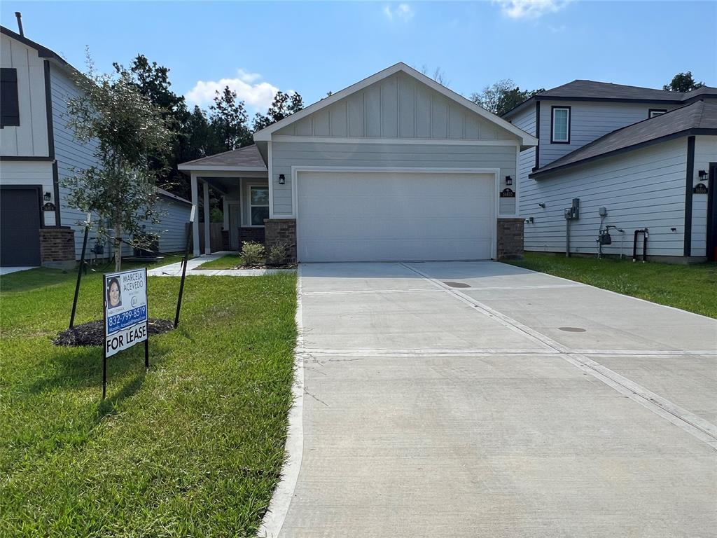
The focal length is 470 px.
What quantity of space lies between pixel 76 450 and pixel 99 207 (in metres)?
3.28

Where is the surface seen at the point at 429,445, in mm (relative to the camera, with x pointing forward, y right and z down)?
(2855, 436, 1084)

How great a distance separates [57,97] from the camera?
499 inches

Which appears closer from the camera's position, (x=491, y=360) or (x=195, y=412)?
(x=195, y=412)

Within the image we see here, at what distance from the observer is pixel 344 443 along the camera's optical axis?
114 inches

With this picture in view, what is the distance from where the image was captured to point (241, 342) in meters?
4.81

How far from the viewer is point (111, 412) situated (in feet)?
10.5

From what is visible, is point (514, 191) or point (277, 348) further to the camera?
point (514, 191)

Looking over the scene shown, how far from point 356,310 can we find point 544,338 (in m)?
2.47

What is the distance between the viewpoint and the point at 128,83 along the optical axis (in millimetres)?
5273

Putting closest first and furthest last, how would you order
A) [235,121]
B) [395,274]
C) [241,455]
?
[241,455] < [395,274] < [235,121]

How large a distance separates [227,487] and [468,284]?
6.91m

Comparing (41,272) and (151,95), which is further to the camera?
(151,95)

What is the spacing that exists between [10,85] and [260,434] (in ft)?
45.4

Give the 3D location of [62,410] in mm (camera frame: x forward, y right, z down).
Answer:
(3236, -2055, 985)

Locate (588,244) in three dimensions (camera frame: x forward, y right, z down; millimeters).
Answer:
(15516, 7662, -805)

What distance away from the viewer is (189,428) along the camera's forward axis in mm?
2947

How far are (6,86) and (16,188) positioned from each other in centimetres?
263

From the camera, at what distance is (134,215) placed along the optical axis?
18.2 ft

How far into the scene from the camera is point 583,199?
15.6m

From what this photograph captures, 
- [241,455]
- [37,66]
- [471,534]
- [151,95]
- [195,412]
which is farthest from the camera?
[151,95]

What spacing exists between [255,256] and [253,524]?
979 cm

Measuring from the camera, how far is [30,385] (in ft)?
12.2
